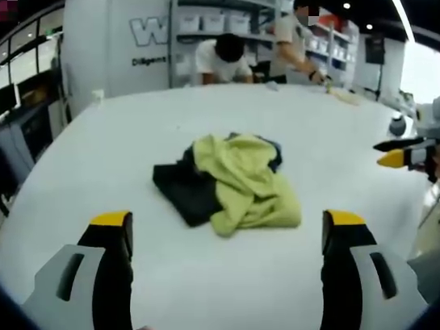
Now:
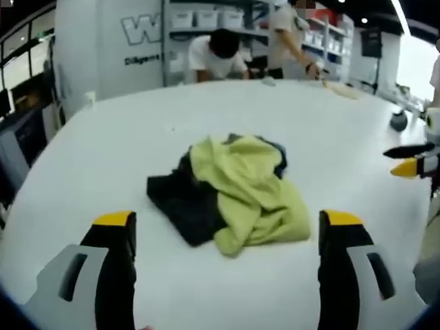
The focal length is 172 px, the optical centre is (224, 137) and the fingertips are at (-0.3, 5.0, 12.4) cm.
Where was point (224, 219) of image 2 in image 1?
[220, 203]
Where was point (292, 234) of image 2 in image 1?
[282, 220]
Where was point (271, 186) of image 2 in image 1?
[264, 177]
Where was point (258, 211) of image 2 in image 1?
[252, 198]
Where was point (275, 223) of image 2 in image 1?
[267, 208]
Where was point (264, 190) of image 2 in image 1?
[258, 180]
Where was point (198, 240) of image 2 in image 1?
[195, 221]
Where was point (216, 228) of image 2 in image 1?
[213, 211]
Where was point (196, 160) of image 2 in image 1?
[199, 153]
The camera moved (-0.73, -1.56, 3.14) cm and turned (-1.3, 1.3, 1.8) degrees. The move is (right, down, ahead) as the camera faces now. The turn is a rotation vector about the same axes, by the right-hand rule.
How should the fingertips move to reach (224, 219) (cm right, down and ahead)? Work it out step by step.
In image 1: (220, 203)
Lens distortion: too large to triangulate
Estimated depth ≈ 20.2 cm
Right of the camera ≈ 0.0 cm
Down from the camera ≈ 10.3 cm
From the fingertips = (right, down, depth) − fingertips = (0.0, 10.3, 20.2) − (-0.3, 5.0, 12.4) = (0.3, 5.3, 7.8) cm
Between the fingers? no
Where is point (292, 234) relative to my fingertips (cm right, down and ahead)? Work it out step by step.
In image 1: (282, 220)
Lens distortion: too large to triangulate
Estimated depth ≈ 18.3 cm
Right of the camera ≈ 8.8 cm
Down from the camera ≈ 12.4 cm
From the fingertips = (right, down, depth) − fingertips = (8.8, 12.4, 18.3) − (-0.3, 5.0, 12.4) = (9.1, 7.4, 5.9) cm
Between the fingers? no
